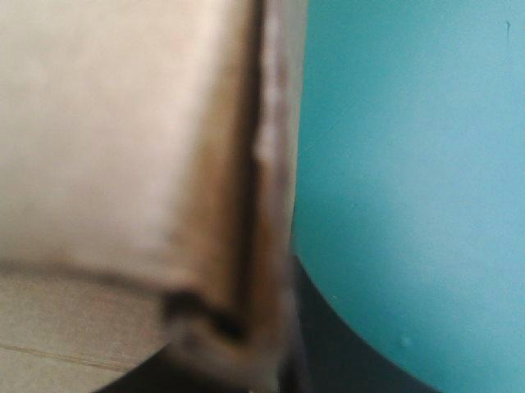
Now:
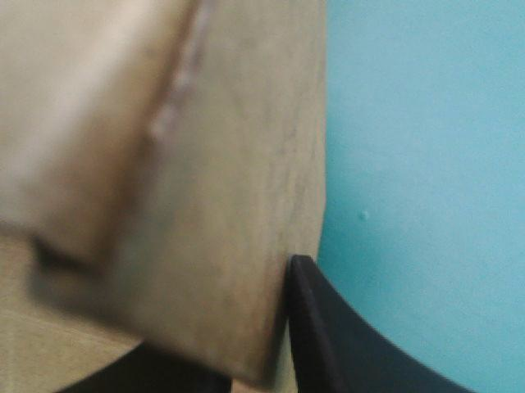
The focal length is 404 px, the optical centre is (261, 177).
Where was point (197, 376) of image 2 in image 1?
on the gripper
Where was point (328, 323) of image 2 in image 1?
on the gripper
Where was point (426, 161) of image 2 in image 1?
[480, 271]
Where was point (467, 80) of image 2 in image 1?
out of view
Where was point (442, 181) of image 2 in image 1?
[502, 299]
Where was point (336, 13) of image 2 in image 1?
[371, 91]
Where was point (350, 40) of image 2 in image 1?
[386, 120]
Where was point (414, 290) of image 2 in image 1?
out of view
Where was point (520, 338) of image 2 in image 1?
out of view
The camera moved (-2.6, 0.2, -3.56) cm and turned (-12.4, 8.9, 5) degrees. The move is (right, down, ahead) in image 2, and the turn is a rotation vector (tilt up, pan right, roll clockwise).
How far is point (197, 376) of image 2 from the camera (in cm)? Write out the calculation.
In image 1: it moves with the camera, so can't triangulate
Depth ~ 6.3 cm
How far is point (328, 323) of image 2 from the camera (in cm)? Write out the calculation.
In image 1: it moves with the camera, so can't triangulate
Depth ~ 8.2 cm
